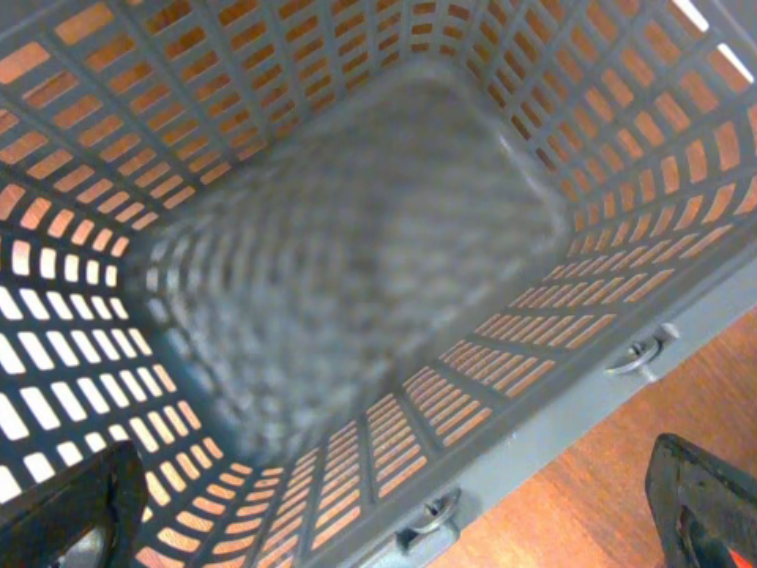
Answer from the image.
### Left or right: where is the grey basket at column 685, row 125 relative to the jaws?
To reach the grey basket at column 685, row 125, the hand has to go right.

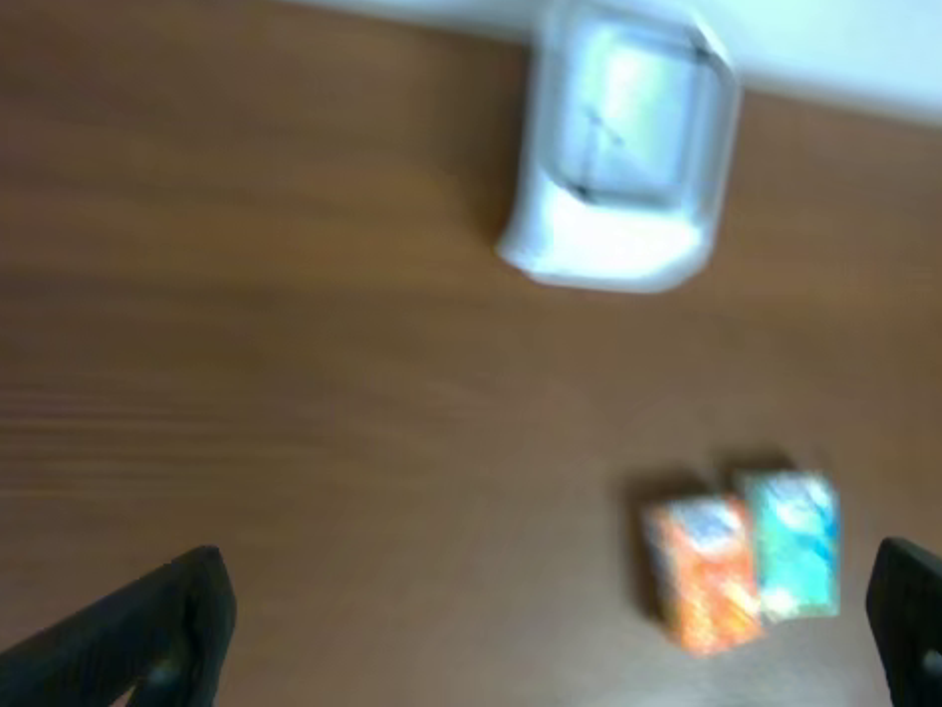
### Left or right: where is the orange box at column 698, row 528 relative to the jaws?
To reach the orange box at column 698, row 528, the hand has to go right.

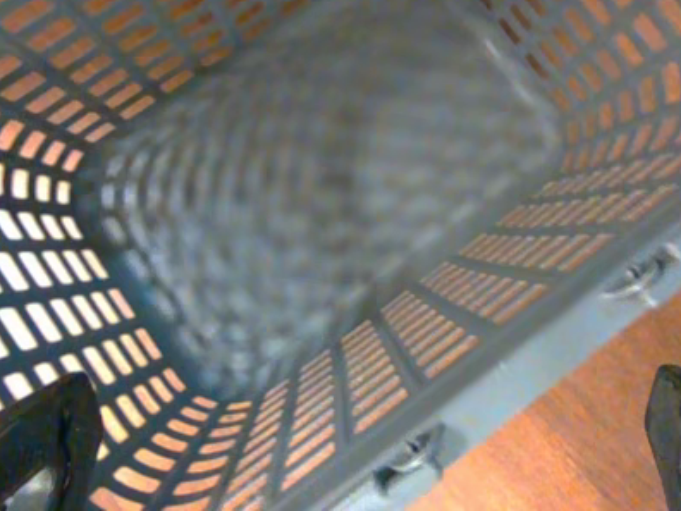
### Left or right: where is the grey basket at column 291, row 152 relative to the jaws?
To reach the grey basket at column 291, row 152, the hand has to go left.

